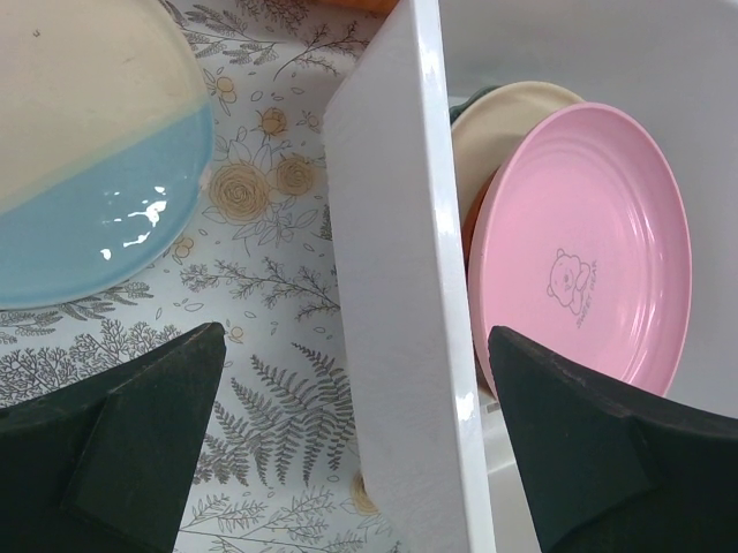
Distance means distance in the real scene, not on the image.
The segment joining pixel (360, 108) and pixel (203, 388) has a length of 0.17 meters.
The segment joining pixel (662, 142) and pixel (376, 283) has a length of 0.26 meters.
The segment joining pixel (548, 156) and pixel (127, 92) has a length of 0.25 meters.
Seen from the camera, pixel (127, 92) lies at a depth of 0.27 meters.
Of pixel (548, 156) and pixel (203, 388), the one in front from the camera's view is pixel (203, 388).
